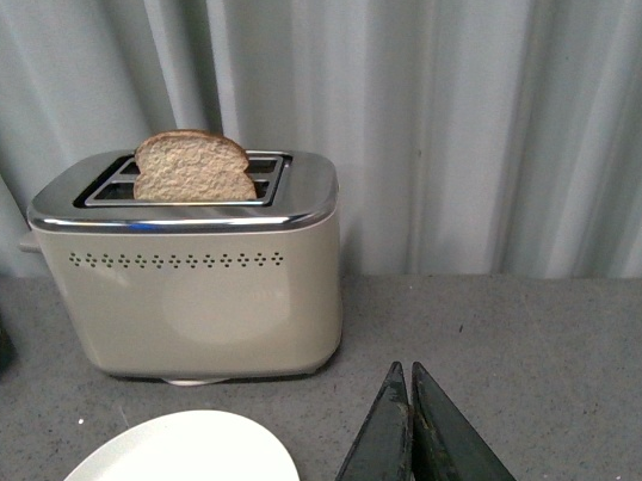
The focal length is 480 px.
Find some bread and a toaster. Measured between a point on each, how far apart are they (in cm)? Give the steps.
Bread: at (196, 168), depth ≈ 39.1 cm
Toaster: at (189, 269), depth ≈ 37.6 cm
Difference across the image ≈ 8.3 cm
Depth difference = 39.1 − 37.6 = 1.5 cm
Straight-line distance = √(difference across the image² + depth difference²) = √(8.3² + 1.5²) = 8.4 cm
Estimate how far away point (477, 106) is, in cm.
51.6
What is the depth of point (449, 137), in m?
0.56
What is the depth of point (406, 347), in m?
0.51
